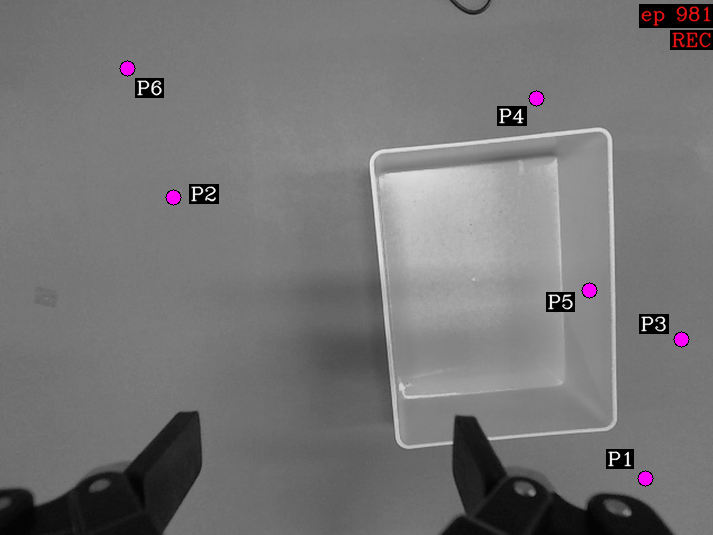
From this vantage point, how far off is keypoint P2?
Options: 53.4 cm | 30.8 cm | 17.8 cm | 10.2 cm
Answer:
53.4 cm
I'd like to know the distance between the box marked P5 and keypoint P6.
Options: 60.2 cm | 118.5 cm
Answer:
60.2 cm
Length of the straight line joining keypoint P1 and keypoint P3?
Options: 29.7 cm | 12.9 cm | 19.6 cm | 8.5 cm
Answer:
19.6 cm
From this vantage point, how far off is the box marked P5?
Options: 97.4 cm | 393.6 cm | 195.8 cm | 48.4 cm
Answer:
48.4 cm
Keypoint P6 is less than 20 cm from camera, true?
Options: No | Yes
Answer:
No
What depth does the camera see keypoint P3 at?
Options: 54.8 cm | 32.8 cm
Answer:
54.8 cm
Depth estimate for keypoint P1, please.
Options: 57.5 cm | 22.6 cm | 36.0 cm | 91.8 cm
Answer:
57.5 cm
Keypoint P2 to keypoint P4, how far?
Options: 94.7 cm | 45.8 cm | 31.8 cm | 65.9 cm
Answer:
45.8 cm
